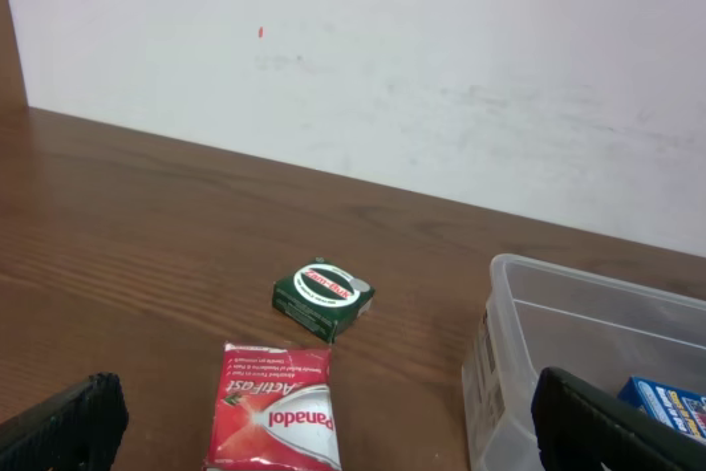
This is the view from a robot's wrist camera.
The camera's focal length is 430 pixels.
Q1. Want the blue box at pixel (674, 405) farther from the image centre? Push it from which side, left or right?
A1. left

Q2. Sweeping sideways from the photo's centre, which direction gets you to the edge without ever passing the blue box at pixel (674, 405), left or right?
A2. left

